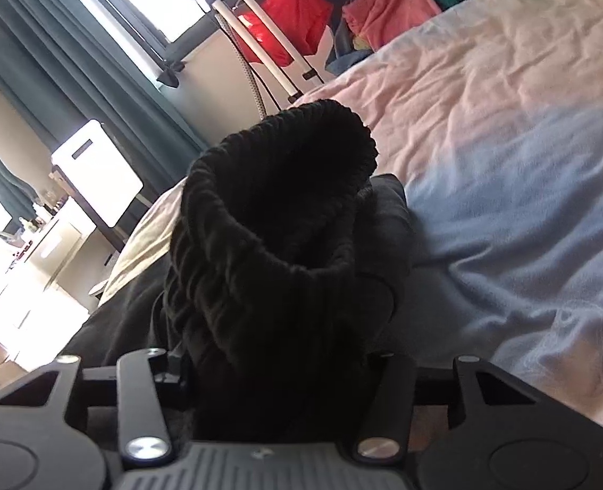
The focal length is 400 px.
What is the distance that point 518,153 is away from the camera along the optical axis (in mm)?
277

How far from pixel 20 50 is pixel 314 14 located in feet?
5.180

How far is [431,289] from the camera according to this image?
251 millimetres

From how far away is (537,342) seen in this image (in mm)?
177

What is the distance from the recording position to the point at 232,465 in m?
0.054

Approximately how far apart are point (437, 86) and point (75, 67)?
1.832 m

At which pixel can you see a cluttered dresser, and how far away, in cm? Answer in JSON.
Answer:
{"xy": [8, 283], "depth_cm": 106.1}

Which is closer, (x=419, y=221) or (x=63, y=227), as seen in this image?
(x=419, y=221)

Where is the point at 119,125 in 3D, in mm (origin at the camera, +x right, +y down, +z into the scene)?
(-886, -592, 1752)

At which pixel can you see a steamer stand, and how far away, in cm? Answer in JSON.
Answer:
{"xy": [242, 30], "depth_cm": 104.8}

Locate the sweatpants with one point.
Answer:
[284,208]

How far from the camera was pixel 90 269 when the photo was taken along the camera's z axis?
1789 millimetres

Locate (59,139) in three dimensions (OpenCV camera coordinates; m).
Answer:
(-1.307, -0.580, 1.819)

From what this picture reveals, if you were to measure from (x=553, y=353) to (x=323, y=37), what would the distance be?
1.458 meters

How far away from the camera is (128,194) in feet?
4.719

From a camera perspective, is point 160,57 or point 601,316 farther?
point 160,57

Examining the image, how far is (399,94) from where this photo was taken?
0.476 m

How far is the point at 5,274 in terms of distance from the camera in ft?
3.537

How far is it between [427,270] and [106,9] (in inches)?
78.48

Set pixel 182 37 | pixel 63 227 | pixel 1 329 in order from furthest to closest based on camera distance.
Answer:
pixel 182 37, pixel 63 227, pixel 1 329
